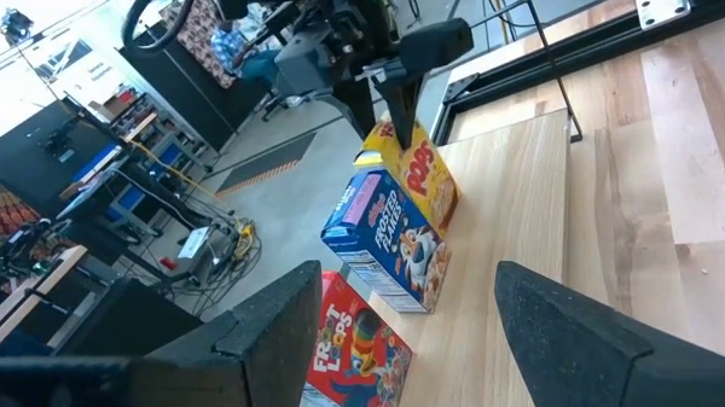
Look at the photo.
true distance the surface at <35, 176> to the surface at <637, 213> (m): 3.1
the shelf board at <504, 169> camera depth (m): 0.4
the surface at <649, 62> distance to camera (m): 0.5
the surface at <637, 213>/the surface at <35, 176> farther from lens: surface at <35, 176>
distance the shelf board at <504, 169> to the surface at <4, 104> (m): 5.3
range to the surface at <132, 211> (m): 3.8
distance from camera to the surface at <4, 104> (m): 4.0
